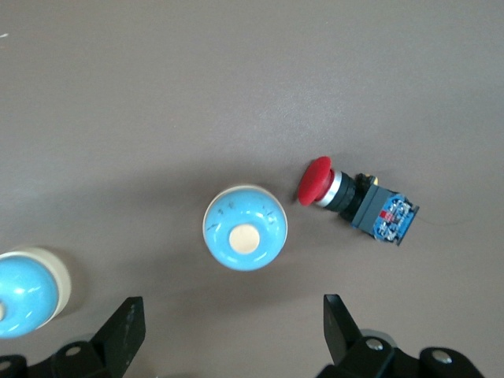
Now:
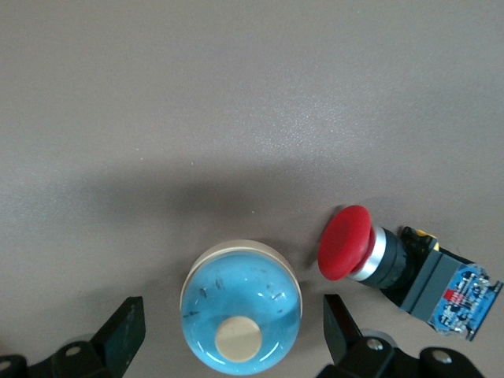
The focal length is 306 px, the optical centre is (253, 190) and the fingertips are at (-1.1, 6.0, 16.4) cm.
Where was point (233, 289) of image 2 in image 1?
[240, 208]
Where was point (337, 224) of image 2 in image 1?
[310, 170]
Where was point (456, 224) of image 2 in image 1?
[398, 171]
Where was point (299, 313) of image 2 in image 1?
[285, 229]
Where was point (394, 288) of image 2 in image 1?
[348, 211]
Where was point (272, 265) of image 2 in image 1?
[266, 196]
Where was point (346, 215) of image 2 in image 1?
[316, 163]
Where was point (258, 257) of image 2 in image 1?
[257, 191]
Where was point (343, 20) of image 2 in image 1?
[316, 28]
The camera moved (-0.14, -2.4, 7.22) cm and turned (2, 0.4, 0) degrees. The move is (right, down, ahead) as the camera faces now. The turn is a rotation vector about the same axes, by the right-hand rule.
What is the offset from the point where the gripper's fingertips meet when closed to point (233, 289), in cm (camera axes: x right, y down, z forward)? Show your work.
Same point in image 1: (240, 208)
Lens distortion: small
Corrected for the turn = (240, 208) rotated by (-2, -0.4, 0) degrees = (238, 219)
Disparity in y = 219 − 289 = -70 px
Pixels from centre = 219 − 190 = 29 px
Depth = (focal length × move down − pixels from centre × move ahead) ÷ disparity = (306 × (-2.4) − 29 × 7.22) ÷ (-70) = (-734.4 − 209.38) ÷ (-70) = -943.78 ÷ (-70) = 13.5 cm
Right of the camera = (x − centre x) × depth ÷ focal length = (233 − 253) × 13.5 ÷ 306 = -0.9 cm
Down from the camera = (y − centre y) × depth ÷ focal length = (289 − 190) × 13.5 ÷ 306 = 4.4 cm
From the fingertips = (right, down, depth) − fingertips = (-0.9, 4.4, 13.5) − (-1.1, 6.0, 16.4) = (0.2, -1.6, -2.9) cm
Would closing now pinch that exact spot? no
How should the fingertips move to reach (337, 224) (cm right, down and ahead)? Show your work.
Same point in image 1: (310, 170)
Lens distortion: small
Corrected for the turn = (310, 170) rotated by (-2, -0.4, 0) degrees = (308, 181)
Disparity in y = 181 − 224 = -43 px
Pixels from centre = 181 − 190 = -9 px
Depth = (focal length × move down − pixels from centre × move ahead) ÷ disparity = (306 × (-2.4) − (-9) × 7.22) ÷ (-43) = (-734.4 − (-64.98)) ÷ (-43) = -669.42 ÷ (-43) = 15.6 cm
Right of the camera = (x − centre x) × depth ÷ focal length = (337 − 253) × 15.6 ÷ 306 = 4.3 cm
Down from the camera = (y − centre y) × depth ÷ focal length = (224 − 190) × 15.6 ÷ 306 = 1.7 cm
From the fingertips = (right, down, depth) − fingertips = (4.3, 1.7, 15.6) − (-1.1, 6.0, 16.4) = (5.4, -4.3, -0.8) cm
Would closing now pinch that exact spot? no
